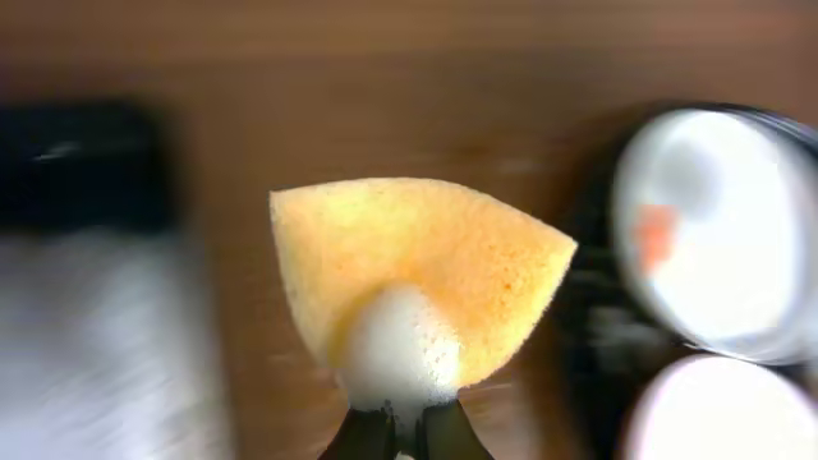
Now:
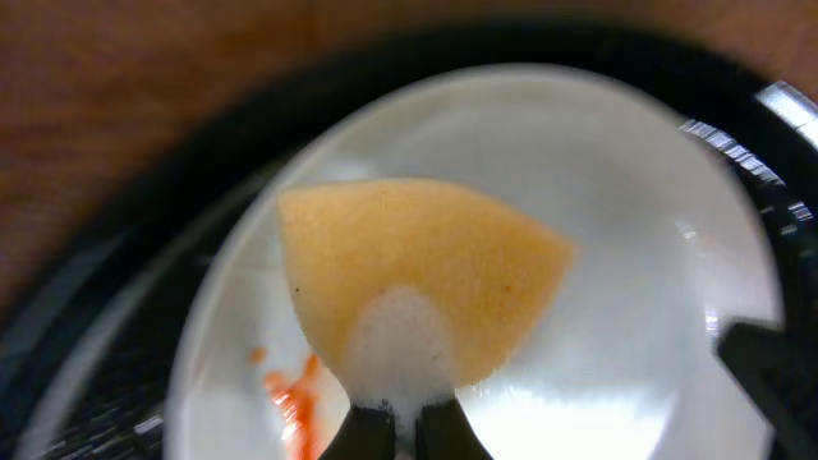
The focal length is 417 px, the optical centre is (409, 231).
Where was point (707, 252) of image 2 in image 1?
[801, 196]
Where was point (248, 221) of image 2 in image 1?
[628, 181]
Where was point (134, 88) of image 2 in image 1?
[580, 136]
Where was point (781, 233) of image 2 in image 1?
out of view
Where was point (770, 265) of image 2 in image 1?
out of view
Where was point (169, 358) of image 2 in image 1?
[611, 231]
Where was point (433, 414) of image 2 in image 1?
on the gripper
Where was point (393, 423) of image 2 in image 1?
on the gripper
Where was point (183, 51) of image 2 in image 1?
[592, 123]
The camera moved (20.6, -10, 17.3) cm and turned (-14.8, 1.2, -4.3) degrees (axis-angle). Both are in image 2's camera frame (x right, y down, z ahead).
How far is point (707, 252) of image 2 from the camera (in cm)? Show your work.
Same point in image 1: (801, 196)
Lens distortion: small
Without the rotation = (801, 196) rotated by (14.8, -1.2, 4.3) degrees = (808, 116)
Shift in y = 116 - 252 = -136 px
Pixels from centre = 116 - 231 = -115 px
Depth = (focal length * move down - pixels from centre * move ahead) / shift = (417 * (-10) - (-115) * 17.3) / (-136) = (-4170 - (-1989.5)) / (-136) = -2180.5 / (-136) = 16.0 cm
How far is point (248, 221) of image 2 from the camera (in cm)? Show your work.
Same point in image 1: (628, 181)
Lens distortion: small
Without the rotation = (628, 181) rotated by (14.8, -1.2, 4.3) degrees = (638, 85)
Shift in x = 638 - 248 = 390 px
Pixels from centre = 638 - 409 = 229 px
Depth = (focal length * move right - pixels from centre * move ahead) / shift = (417 * 20.6 - 229 * 17.3) / 390 = (8590.2 - 3961.7) / 390 = 4628.5 / 390 = 11.9 cm
